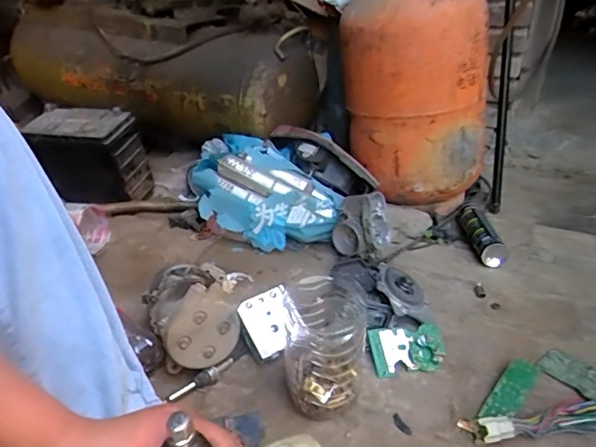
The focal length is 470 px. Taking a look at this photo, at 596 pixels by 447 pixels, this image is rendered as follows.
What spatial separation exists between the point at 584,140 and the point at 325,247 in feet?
2.22

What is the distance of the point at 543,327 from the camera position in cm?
71.2

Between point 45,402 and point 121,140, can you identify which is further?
point 121,140

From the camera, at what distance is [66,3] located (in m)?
1.33

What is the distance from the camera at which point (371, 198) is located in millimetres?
848

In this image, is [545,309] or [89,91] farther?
[89,91]

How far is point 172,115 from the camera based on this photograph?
1.27 m

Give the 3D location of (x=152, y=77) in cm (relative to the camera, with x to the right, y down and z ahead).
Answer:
(-37.7, -37.9, 122.1)

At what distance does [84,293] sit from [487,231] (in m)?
0.72

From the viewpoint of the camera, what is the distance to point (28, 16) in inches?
56.24

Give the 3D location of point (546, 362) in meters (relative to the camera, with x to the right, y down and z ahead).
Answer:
(0.341, 0.191, 0.645)

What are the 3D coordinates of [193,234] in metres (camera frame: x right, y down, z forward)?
(-0.231, 0.025, 1.037)

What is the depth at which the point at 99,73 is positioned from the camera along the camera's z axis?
52.15 inches

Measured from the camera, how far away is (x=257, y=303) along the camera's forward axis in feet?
2.35

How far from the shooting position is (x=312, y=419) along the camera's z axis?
0.59m

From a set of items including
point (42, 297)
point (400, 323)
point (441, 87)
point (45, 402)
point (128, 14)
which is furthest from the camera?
point (128, 14)

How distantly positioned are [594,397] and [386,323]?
277 millimetres

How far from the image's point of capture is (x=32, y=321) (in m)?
0.41

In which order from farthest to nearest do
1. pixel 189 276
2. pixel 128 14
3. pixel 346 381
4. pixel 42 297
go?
pixel 128 14
pixel 189 276
pixel 346 381
pixel 42 297

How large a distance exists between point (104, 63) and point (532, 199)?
1156mm

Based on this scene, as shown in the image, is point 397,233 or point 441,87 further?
point 397,233

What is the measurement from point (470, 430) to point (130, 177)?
922 mm

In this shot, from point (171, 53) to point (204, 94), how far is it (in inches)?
6.28
